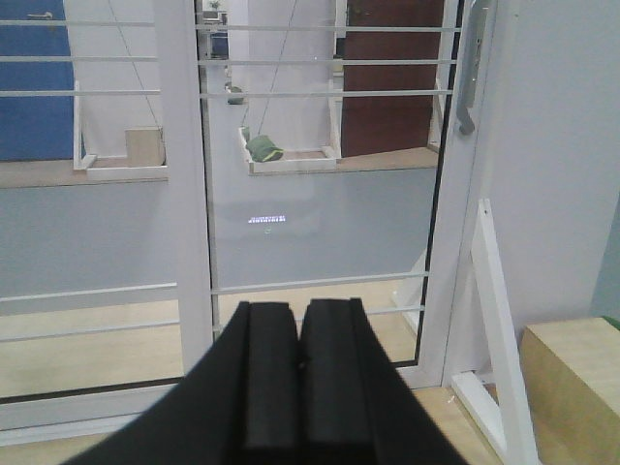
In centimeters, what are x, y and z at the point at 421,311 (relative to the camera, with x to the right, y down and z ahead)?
(31.7, 25.6, 124.2)

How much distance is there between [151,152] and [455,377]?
0.968 meters

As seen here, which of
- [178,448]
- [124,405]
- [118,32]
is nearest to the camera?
[178,448]

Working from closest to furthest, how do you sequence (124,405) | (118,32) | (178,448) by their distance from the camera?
1. (178,448)
2. (118,32)
3. (124,405)

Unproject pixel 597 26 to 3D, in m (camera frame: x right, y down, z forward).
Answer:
(0.662, -0.414, 1.069)

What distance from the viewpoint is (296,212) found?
3.602 feet

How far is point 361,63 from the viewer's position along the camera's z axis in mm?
1014

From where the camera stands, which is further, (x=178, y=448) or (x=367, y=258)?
(x=367, y=258)

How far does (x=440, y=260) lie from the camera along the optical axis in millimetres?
1188

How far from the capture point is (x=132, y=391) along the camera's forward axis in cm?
116.4

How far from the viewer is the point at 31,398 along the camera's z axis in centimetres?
113.7

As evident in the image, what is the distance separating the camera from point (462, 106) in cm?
107.1

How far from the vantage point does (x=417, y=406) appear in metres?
0.081

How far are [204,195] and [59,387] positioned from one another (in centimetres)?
59.2

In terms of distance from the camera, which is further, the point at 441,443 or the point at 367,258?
the point at 367,258

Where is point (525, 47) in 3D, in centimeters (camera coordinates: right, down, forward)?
(50.2, -36.6, 107.0)

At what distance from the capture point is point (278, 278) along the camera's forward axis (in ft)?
3.726

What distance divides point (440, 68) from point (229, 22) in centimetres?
46.7

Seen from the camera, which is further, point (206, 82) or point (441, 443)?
point (206, 82)

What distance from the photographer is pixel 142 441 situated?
0.067 meters

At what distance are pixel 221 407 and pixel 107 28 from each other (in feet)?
3.270

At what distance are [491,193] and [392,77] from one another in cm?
39.0

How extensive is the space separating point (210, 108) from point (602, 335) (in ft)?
3.498
